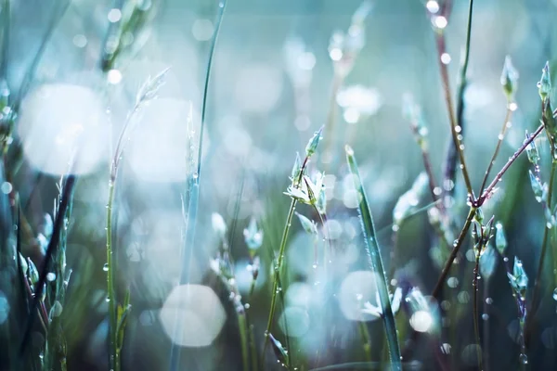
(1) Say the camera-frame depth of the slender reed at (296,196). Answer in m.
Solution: 0.24 meters
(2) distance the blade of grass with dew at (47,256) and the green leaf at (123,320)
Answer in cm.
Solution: 3 centimeters
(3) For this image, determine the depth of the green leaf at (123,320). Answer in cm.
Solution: 24 centimeters
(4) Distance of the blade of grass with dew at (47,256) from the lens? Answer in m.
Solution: 0.24 meters
